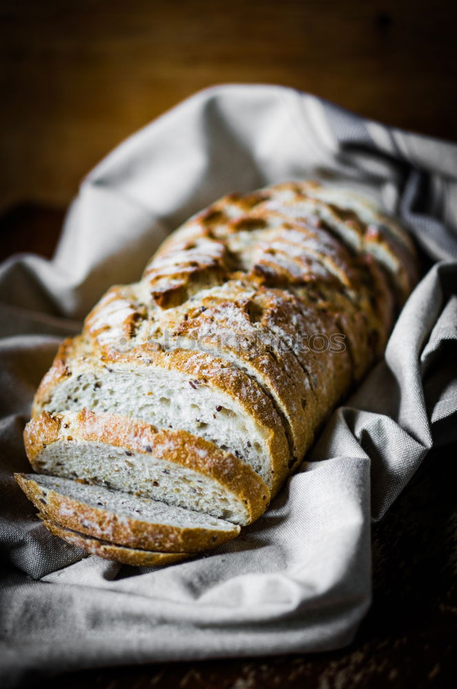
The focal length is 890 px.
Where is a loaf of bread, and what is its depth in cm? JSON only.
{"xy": [213, 371], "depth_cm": 39.2}
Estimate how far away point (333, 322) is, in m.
0.449
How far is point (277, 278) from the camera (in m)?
0.443
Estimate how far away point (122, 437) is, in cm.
38.8
